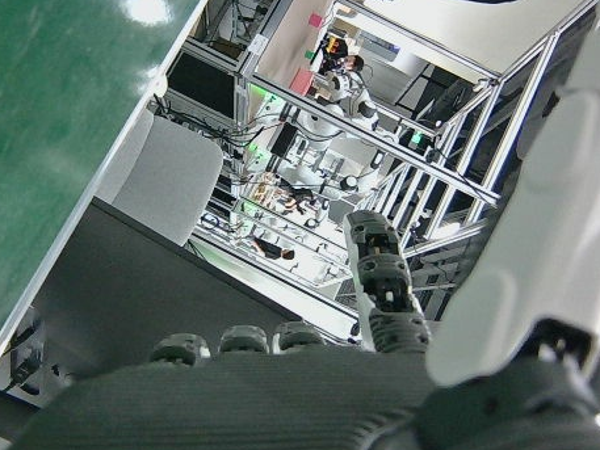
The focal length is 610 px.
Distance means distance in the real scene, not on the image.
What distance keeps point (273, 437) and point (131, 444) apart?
0.061 feet

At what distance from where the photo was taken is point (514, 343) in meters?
0.076

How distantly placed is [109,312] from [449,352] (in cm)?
52.8

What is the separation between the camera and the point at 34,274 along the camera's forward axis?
0.238 meters

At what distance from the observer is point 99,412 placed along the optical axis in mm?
85

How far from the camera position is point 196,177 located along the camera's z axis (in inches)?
71.60

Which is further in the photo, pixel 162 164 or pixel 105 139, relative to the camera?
pixel 162 164

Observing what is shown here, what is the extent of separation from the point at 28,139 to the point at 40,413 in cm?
11.0

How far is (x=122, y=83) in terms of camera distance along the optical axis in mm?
223

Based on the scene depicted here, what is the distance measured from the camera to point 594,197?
0.247 feet

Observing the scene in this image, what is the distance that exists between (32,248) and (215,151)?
1.633 m

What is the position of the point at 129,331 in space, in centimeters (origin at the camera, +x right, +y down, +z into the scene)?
(-16.1, 10.1, 57.2)

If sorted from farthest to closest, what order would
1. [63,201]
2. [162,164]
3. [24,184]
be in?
[162,164], [63,201], [24,184]

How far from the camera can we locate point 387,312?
18.8 cm

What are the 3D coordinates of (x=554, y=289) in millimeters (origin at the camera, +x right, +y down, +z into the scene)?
(30, 8, 75)

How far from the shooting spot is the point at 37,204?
20.5 cm

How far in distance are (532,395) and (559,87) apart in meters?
0.040

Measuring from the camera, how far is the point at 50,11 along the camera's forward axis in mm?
149

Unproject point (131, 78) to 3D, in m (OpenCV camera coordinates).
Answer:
(-0.065, -0.057, 0.231)

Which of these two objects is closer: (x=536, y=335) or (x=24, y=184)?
(x=536, y=335)

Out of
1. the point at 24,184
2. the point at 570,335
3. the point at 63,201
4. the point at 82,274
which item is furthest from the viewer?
the point at 82,274

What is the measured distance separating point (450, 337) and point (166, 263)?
441 millimetres

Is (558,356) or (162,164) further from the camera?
(162,164)
